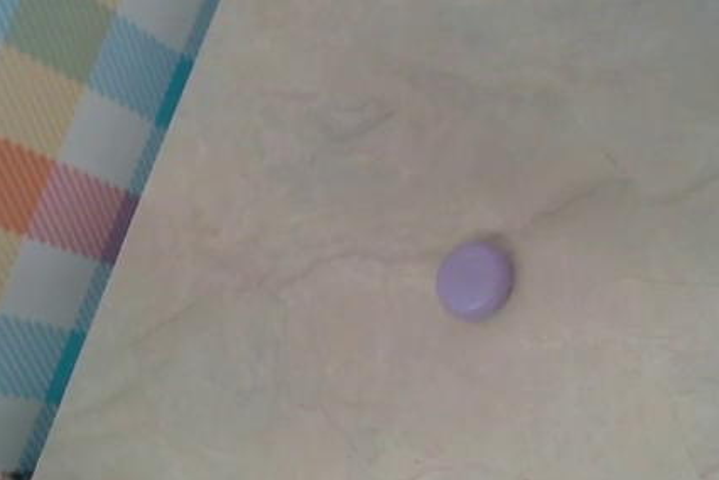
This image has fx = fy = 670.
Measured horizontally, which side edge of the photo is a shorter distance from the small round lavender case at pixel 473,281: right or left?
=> Right
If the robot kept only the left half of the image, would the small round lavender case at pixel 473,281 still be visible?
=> No
